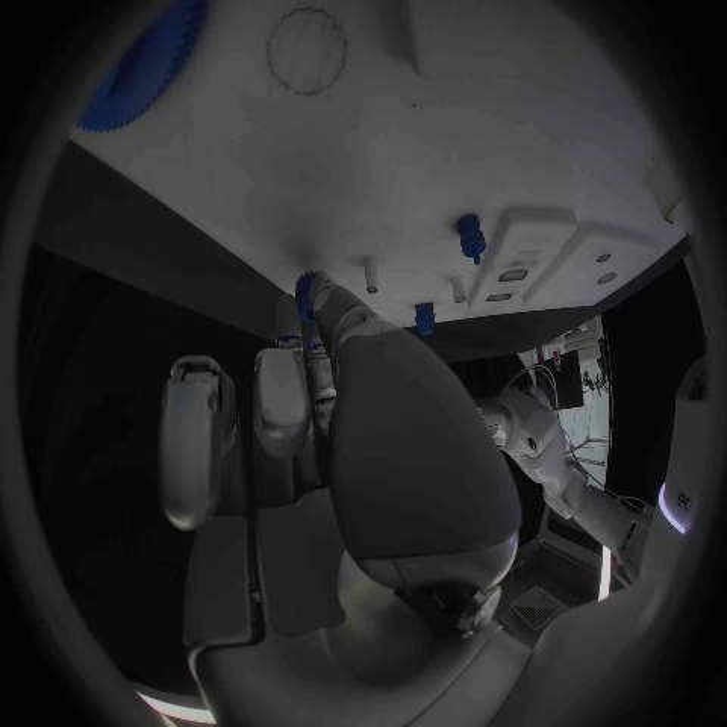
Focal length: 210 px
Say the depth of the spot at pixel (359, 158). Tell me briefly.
About 2.5 in.
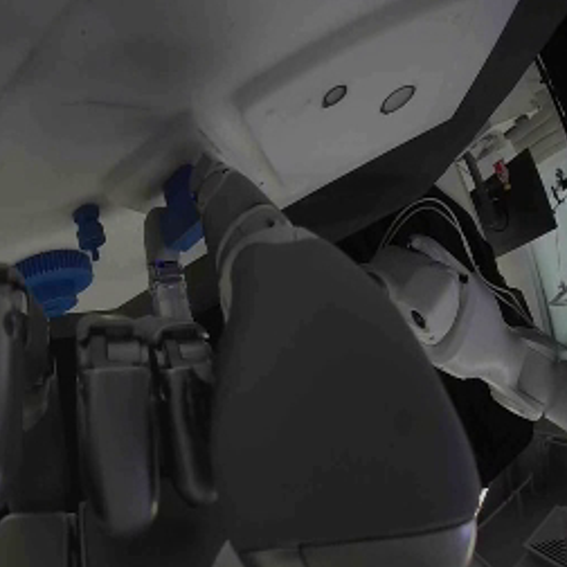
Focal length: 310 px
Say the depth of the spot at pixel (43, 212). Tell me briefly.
About 4.2 in.
